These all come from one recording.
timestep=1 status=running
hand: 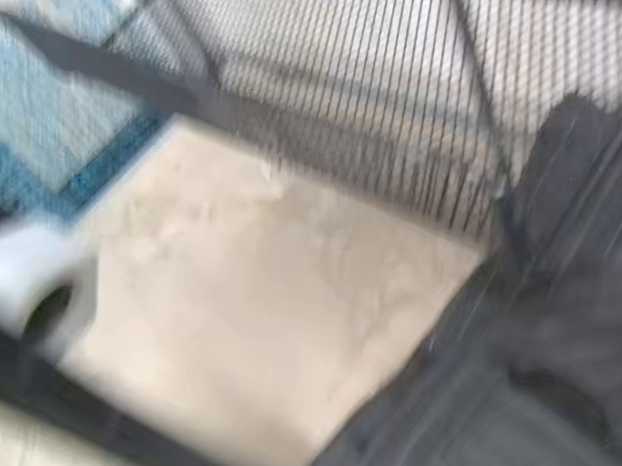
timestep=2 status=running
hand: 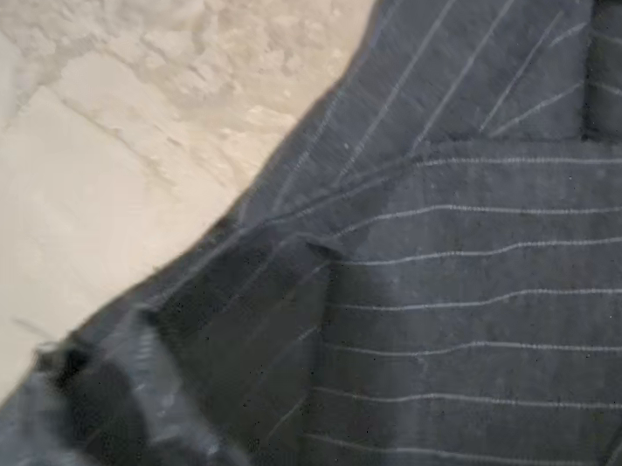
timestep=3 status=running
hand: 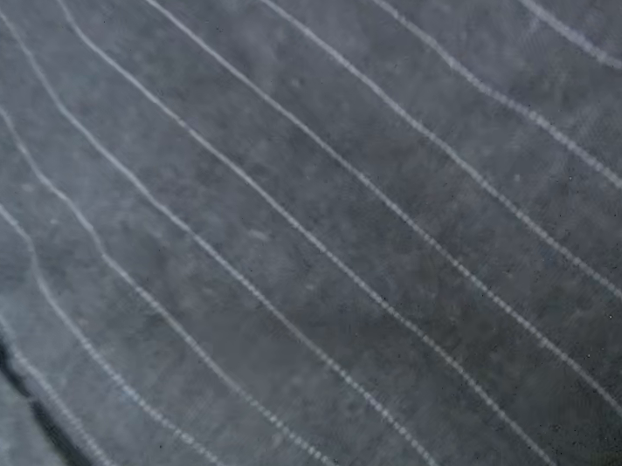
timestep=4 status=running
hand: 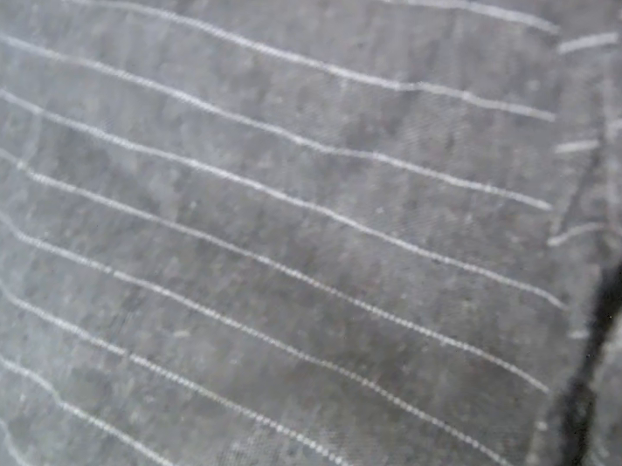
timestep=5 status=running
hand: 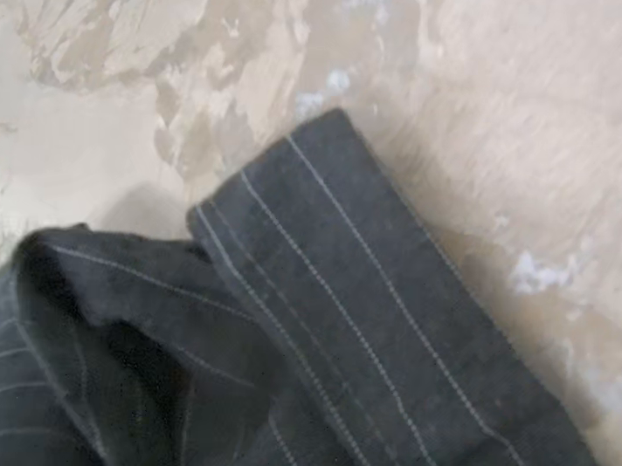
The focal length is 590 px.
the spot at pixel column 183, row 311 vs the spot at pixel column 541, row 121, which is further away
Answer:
spot at pixel column 183, row 311
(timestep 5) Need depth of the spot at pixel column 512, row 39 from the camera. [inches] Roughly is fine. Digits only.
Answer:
4
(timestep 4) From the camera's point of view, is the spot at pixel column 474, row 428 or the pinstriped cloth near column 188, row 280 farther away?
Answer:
pinstriped cloth near column 188, row 280
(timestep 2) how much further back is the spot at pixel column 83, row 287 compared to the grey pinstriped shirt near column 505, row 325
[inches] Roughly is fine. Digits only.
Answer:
3
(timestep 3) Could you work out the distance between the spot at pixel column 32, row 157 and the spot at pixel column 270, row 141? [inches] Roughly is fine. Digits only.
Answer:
2
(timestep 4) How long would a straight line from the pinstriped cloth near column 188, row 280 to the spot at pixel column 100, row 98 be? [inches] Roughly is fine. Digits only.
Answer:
2
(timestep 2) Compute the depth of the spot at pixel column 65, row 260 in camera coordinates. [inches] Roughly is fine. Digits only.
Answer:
9
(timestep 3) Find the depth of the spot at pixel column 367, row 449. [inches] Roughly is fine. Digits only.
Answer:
4
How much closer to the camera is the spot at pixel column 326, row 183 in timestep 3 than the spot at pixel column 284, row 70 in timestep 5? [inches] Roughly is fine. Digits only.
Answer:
2
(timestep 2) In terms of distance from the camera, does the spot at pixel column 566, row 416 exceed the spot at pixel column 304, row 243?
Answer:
No
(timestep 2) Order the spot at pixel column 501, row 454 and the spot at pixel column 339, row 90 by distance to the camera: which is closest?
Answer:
spot at pixel column 501, row 454
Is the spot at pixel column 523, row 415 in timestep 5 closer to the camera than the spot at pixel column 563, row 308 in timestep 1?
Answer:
Yes
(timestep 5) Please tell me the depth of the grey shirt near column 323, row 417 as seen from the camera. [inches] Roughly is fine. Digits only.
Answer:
4
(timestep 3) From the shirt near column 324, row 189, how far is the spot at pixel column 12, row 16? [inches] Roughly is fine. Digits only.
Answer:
4
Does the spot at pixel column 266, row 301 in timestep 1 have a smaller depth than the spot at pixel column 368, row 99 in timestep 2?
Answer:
No
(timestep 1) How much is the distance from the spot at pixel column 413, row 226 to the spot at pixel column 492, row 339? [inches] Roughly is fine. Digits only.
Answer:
4
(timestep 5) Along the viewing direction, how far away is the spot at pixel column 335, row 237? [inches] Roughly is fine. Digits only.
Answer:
4
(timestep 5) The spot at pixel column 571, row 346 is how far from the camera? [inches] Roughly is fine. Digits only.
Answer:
3
